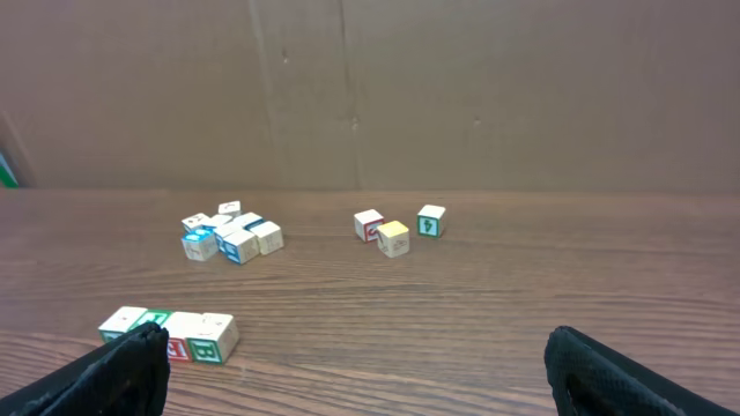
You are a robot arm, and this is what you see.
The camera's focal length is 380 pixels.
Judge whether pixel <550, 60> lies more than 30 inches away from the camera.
Nope
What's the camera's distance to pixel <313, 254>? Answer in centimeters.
~47.7 centimeters
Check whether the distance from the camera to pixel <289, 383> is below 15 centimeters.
Nope
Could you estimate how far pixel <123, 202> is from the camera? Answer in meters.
~0.699 meters
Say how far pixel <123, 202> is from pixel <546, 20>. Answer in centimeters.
~76.3 centimeters
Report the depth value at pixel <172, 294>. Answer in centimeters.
~42.8 centimeters
